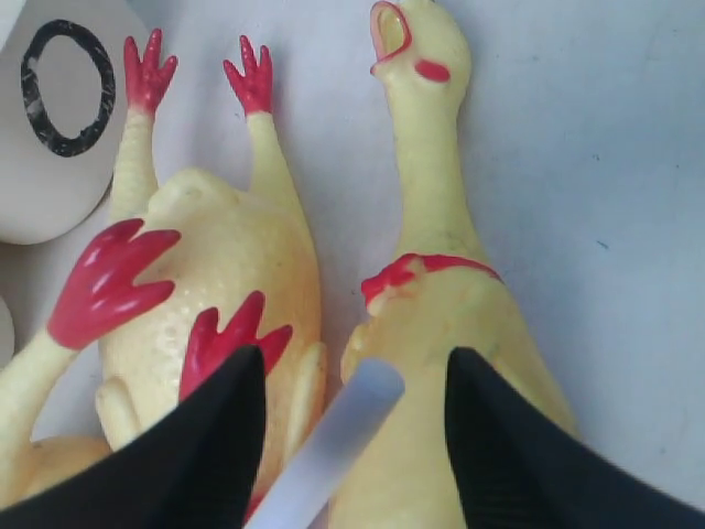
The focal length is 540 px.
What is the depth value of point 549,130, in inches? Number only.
9.8
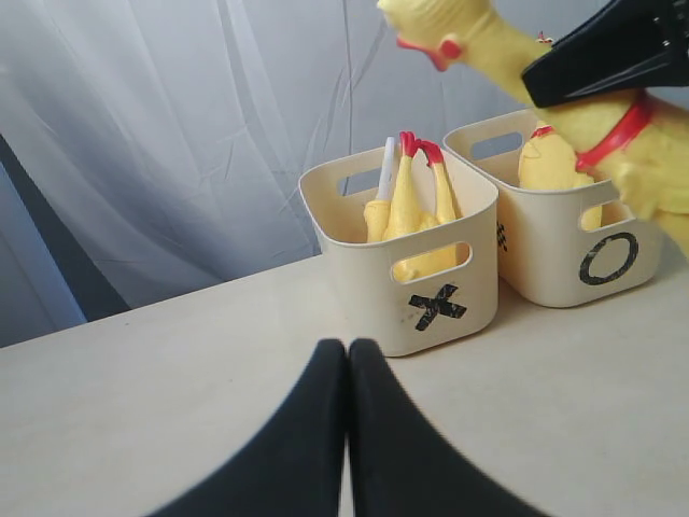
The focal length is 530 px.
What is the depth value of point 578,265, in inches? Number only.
20.5
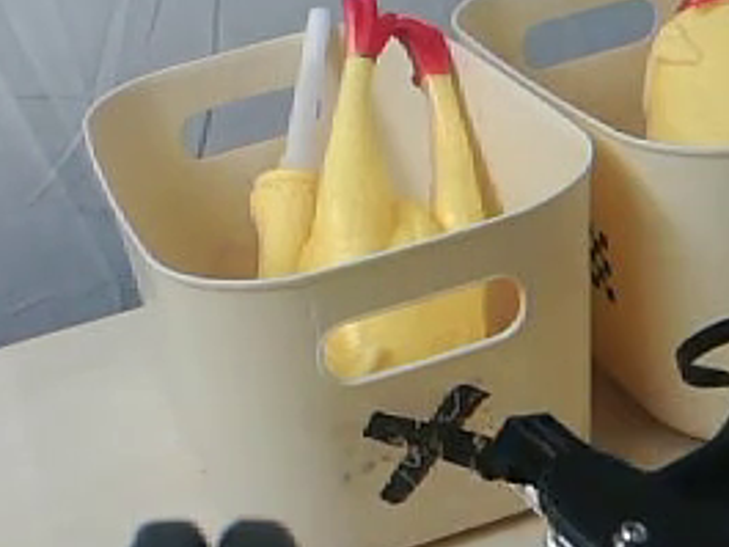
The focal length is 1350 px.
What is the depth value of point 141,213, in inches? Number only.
25.7
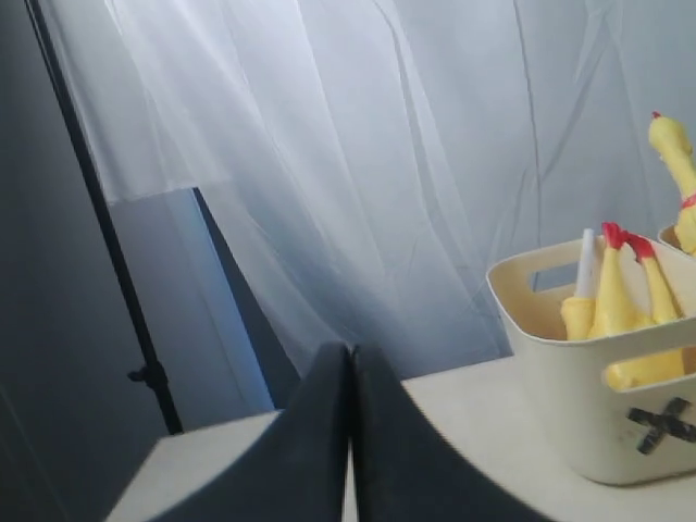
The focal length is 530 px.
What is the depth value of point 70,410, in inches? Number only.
45.4
